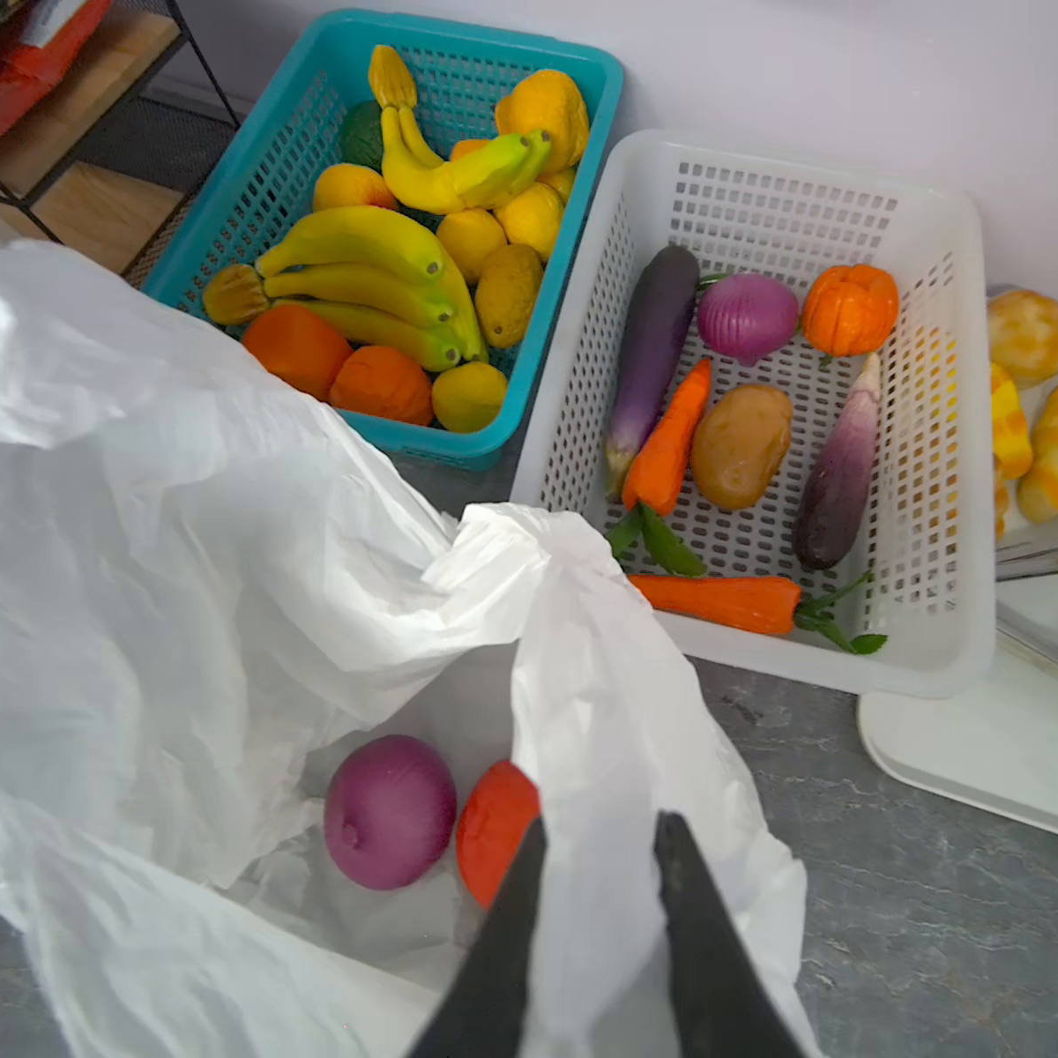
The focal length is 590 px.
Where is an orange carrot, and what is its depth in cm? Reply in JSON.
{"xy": [662, 460], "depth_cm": 41.2}
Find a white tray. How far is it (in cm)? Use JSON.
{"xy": [1015, 747], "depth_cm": 38.1}
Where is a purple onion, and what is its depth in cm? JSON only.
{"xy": [750, 314], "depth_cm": 42.6}
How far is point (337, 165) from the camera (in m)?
0.483
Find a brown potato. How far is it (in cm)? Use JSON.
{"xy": [739, 450], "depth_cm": 39.8}
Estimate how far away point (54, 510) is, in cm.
15.7
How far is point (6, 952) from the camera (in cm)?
34.2
